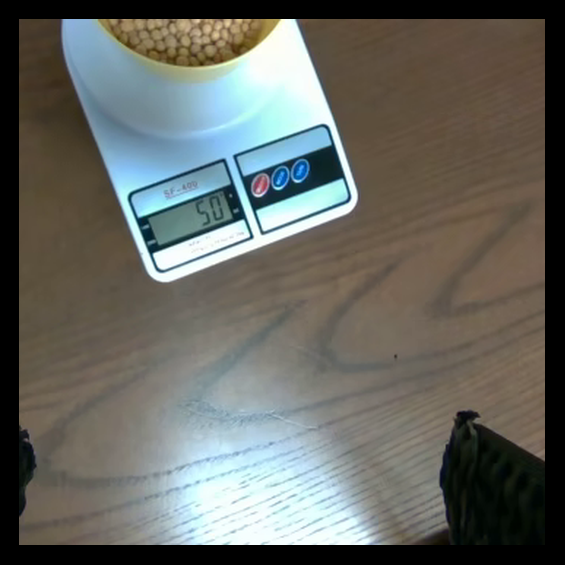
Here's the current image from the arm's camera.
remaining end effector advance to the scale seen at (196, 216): 0.23 meters
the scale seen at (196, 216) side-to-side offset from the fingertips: Left 0.03 meters
